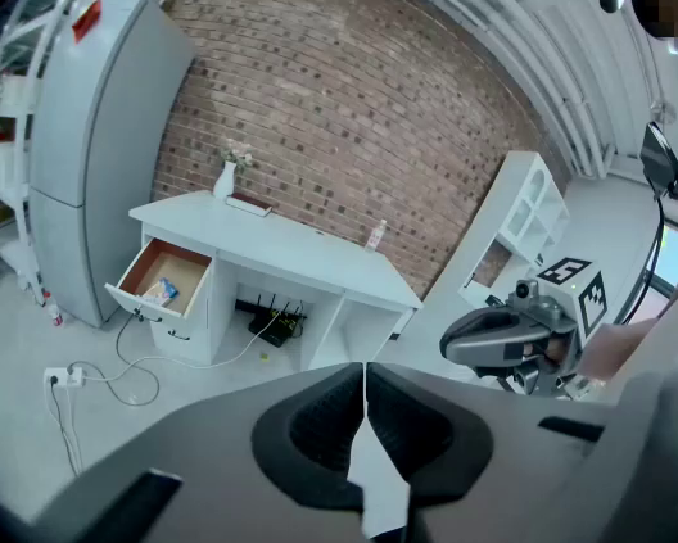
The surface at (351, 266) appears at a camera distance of 94.2 cm.
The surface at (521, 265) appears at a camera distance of 145.6 cm.
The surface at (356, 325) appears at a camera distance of 133.9 cm.
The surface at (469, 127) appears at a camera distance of 105.0 cm.
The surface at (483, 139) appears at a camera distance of 109.4 cm.
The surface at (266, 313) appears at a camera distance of 142.7 cm.
